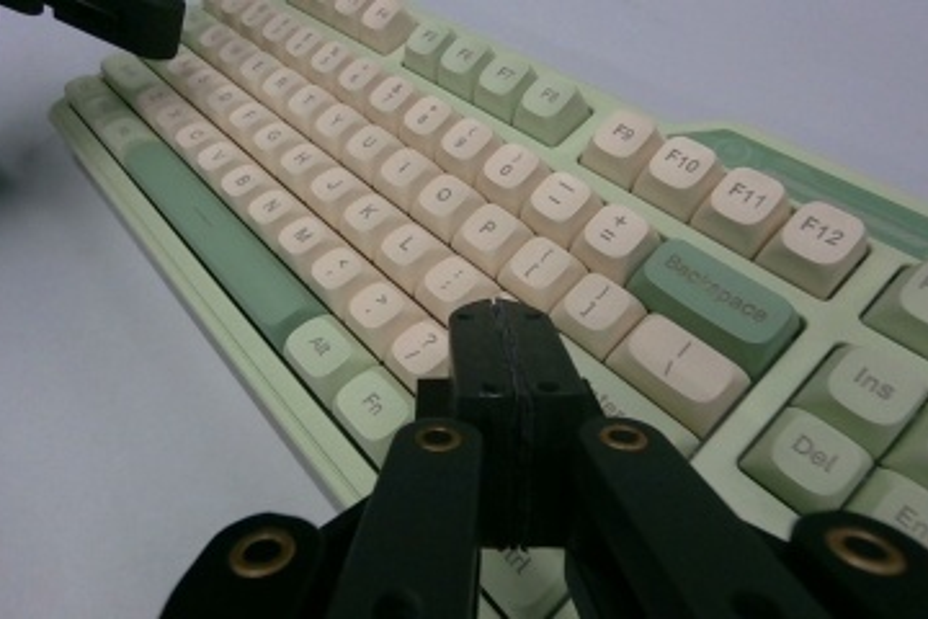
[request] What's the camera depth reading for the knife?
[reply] Not in the image.
[request] How much is the width of the Backspace key?
[reply] 0.7 in.
